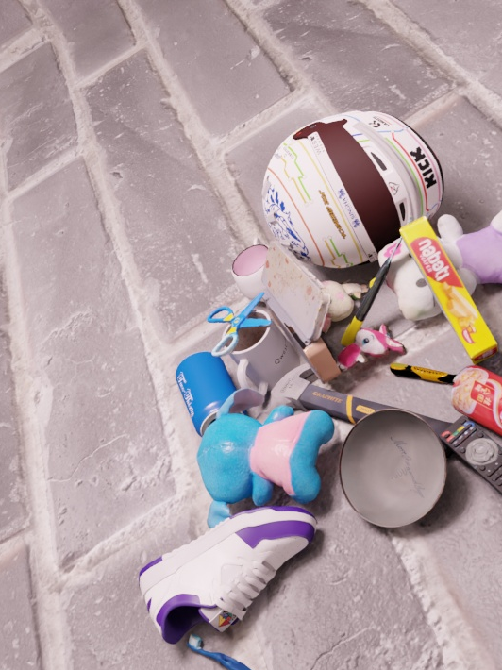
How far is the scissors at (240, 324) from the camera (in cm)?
129.2
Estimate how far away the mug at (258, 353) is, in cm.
130.9
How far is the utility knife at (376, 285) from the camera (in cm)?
125.6
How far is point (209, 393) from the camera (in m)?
1.275
